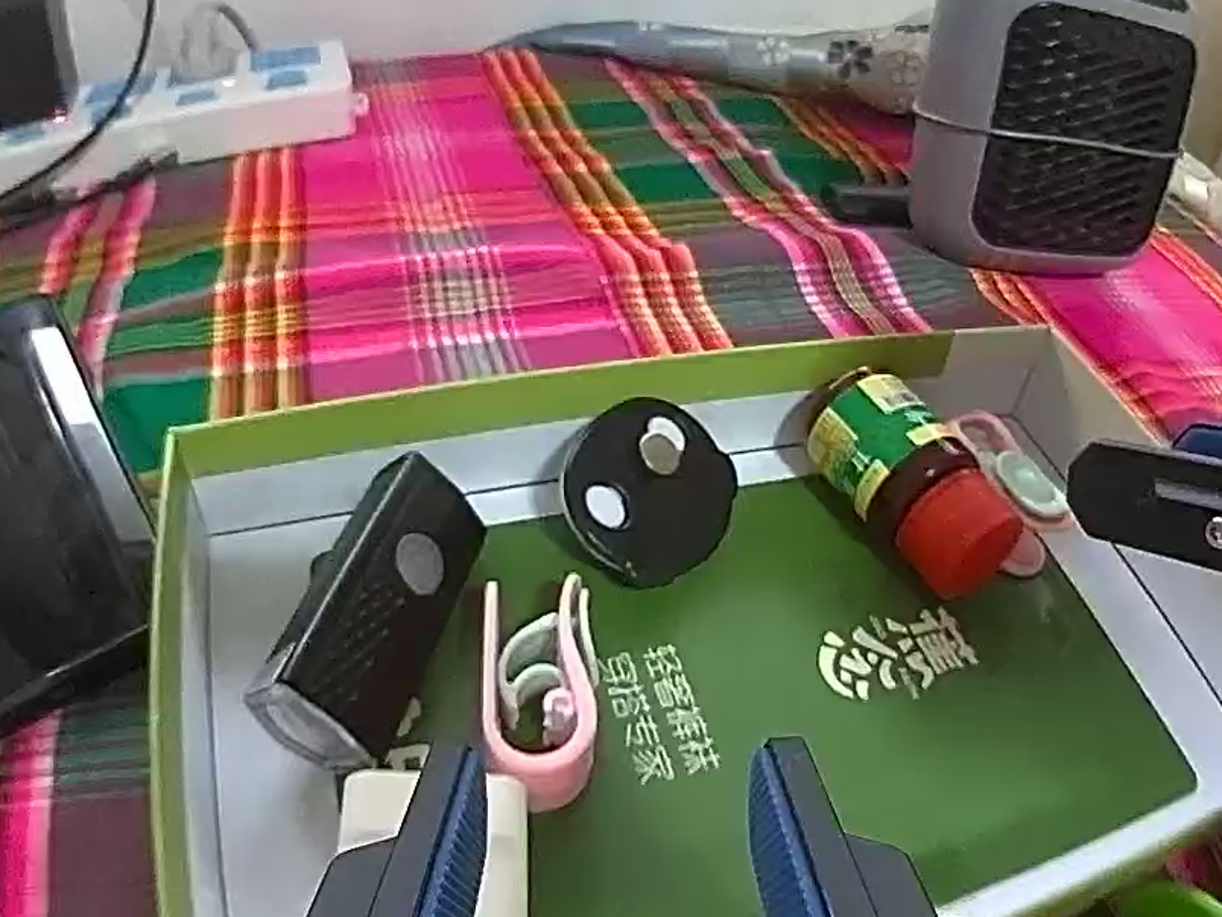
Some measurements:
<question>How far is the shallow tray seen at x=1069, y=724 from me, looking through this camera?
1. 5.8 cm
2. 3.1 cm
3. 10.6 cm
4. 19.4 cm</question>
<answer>4.</answer>
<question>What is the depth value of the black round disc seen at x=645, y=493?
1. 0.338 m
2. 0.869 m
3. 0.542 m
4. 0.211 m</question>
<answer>4.</answer>
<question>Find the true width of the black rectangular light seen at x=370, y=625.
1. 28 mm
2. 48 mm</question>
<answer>1.</answer>
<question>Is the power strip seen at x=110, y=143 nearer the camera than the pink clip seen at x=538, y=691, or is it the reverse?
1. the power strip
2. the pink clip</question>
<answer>2.</answer>
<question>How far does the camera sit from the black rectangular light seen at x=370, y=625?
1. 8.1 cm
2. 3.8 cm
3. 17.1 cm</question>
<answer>3.</answer>
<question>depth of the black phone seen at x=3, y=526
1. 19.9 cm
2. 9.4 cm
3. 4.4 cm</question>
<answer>1.</answer>
